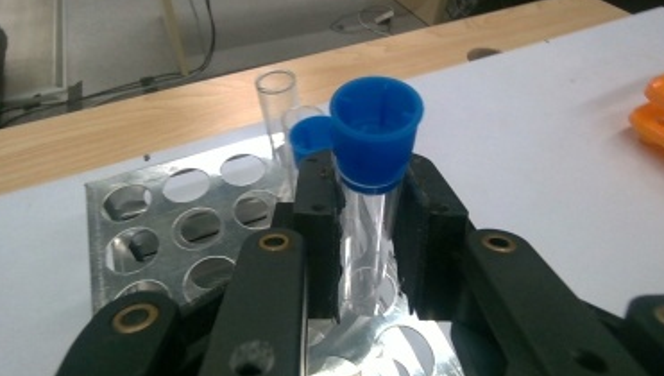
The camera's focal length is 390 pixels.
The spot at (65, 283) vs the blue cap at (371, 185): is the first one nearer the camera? No
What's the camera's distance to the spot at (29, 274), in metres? About 0.209 metres
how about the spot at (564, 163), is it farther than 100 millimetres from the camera Yes
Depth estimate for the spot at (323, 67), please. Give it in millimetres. About 389 millimetres
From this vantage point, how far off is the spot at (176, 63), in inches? About 61.5 inches
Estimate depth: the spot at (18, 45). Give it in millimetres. About 1613 millimetres
